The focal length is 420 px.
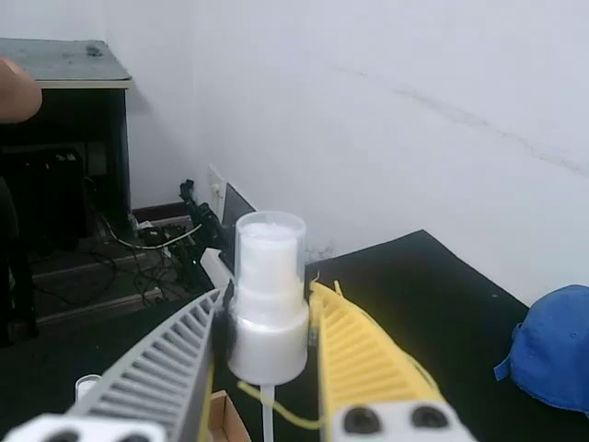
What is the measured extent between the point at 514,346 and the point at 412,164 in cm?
41.4

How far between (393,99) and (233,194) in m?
0.905

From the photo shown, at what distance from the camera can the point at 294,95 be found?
1.221 meters

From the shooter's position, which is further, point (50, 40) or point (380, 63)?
point (50, 40)

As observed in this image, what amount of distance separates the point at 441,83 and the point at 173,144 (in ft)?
4.412

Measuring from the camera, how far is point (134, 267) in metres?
1.872

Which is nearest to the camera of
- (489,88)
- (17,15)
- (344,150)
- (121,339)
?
(121,339)

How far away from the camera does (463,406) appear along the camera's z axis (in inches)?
21.04

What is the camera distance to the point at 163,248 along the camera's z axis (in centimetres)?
199.6

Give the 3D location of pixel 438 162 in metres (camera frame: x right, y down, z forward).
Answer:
(0.308, -0.105, 0.835)

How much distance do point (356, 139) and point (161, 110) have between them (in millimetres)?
1084

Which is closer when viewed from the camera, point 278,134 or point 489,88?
point 489,88

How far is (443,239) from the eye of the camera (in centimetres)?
85.4

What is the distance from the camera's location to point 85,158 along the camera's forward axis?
5.998 ft

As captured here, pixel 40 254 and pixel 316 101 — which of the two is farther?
pixel 40 254

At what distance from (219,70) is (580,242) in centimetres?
134.2

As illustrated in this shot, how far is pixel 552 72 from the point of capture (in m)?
0.644

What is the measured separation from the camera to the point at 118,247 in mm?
1980

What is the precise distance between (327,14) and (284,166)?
17.90 inches

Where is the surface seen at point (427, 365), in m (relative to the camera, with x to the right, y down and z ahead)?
(0.200, 0.210, 0.587)

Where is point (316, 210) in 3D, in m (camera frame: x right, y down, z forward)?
(0.093, -0.014, 1.215)

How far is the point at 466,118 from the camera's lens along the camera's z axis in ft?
2.538

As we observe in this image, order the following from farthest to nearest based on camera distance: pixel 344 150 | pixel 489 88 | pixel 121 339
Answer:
pixel 344 150 > pixel 489 88 > pixel 121 339
